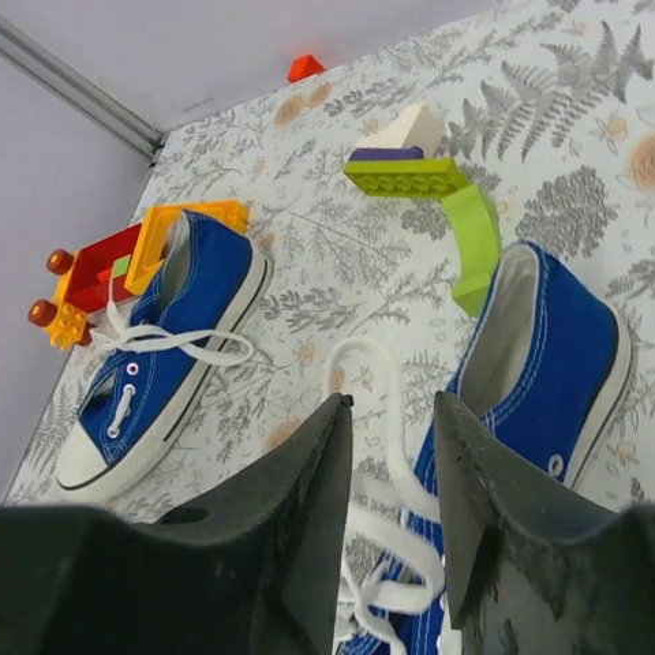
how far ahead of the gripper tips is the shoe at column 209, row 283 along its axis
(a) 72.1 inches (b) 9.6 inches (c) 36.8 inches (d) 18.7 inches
b
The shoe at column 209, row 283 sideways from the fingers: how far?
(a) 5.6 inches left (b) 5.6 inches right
a
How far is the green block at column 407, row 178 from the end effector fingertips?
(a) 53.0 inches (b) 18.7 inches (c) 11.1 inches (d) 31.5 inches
c
